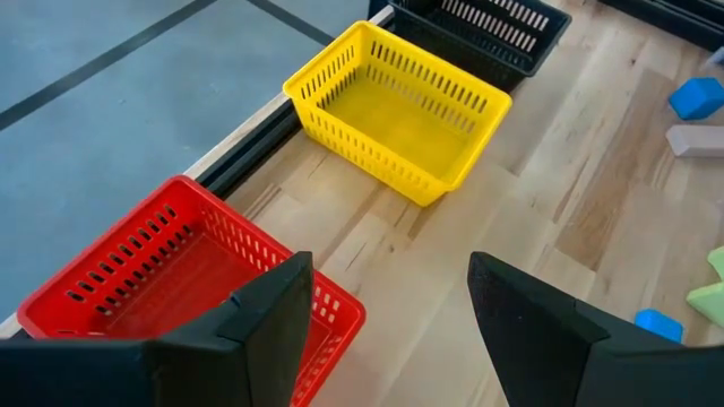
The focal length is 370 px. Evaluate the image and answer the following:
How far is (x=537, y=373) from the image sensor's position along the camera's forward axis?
7.5cm

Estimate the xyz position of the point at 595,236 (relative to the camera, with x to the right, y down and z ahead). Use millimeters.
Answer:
(197, 26, 310)

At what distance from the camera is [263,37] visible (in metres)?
1.520

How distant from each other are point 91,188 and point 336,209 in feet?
3.835

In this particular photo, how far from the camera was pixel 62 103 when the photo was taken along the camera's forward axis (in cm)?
126.4

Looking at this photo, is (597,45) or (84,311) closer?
(84,311)

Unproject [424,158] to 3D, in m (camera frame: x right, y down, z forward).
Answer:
(0.054, -0.043, 0.328)

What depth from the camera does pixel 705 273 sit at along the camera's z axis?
30.3 cm

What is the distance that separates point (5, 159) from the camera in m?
1.139

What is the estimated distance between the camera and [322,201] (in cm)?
30.2

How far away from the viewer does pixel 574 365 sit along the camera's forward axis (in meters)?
0.065

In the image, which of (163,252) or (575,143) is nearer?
(163,252)

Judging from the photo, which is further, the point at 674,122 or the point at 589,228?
the point at 674,122

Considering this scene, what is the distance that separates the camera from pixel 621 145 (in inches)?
14.29

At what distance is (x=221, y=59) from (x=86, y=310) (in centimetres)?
143.1

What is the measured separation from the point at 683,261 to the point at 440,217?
0.210 m

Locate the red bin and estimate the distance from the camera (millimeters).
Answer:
(170, 271), 260 millimeters

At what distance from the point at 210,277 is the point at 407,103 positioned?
9.18 inches
